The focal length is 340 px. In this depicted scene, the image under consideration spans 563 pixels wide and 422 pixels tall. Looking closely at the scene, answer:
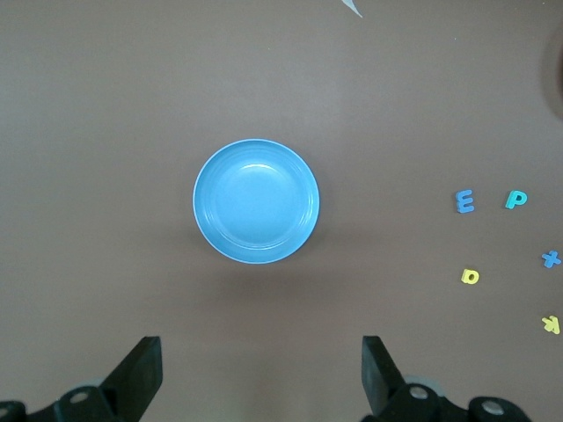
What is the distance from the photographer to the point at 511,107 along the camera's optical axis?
1.760 feet

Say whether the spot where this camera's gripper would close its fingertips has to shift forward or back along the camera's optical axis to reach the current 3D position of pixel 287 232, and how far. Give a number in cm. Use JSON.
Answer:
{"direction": "forward", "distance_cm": 39.2}

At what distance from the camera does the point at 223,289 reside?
22.88 inches

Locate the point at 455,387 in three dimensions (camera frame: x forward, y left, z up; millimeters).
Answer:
(619, -313, -316)

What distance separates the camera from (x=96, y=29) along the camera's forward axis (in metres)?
0.512

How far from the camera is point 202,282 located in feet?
1.899

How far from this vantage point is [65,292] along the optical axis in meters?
0.579

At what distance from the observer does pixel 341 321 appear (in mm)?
593

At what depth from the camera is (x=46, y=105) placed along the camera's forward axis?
52.8 cm

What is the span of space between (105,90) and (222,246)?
0.304 m

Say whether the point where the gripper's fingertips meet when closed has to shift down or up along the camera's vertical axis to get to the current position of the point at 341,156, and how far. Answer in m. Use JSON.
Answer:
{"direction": "up", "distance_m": 0.155}

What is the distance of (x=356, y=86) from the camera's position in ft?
1.734

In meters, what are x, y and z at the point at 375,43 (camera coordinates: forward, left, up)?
(0.519, -0.139, 0.263)

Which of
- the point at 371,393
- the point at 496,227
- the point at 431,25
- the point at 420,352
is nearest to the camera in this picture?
the point at 371,393

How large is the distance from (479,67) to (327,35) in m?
0.242

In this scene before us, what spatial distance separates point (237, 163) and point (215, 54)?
0.553 feet

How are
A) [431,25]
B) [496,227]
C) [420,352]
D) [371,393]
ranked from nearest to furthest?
[371,393], [431,25], [496,227], [420,352]

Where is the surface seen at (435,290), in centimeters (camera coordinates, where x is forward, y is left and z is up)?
(58.6, -26.1, -13.1)

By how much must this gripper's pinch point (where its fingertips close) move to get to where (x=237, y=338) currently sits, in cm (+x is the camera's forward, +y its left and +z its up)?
(43.2, 7.1, -15.4)

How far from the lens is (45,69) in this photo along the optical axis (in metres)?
0.520

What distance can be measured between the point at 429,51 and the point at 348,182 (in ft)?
0.770

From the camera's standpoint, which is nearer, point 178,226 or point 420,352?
point 178,226

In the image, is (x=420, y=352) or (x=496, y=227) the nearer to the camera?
(x=496, y=227)

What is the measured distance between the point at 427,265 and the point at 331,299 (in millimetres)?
173

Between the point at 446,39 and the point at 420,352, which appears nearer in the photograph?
the point at 446,39

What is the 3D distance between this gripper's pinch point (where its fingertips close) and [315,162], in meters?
0.415

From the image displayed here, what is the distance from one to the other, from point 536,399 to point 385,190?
1.606 feet
